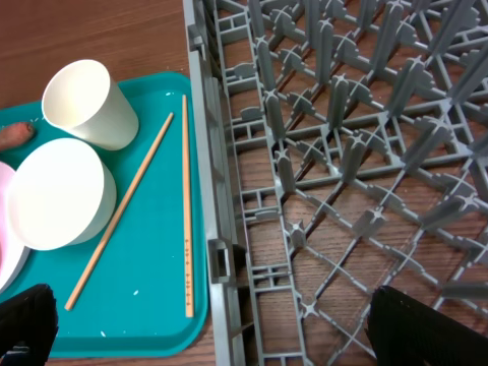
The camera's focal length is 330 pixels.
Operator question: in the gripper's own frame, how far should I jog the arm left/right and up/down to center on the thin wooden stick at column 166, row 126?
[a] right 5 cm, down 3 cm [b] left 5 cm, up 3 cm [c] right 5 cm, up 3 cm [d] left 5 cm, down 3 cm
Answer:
d
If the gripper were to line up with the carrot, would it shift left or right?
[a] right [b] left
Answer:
b
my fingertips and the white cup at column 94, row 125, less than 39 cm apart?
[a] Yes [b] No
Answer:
a
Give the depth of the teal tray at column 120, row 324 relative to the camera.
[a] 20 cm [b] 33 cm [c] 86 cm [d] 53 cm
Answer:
b
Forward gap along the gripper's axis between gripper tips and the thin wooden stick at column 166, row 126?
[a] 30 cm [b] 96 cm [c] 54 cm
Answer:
a
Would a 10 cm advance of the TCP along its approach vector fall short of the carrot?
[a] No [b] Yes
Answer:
b
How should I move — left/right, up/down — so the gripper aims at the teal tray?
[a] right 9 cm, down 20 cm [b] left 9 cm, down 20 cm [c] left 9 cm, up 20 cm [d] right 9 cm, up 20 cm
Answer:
b
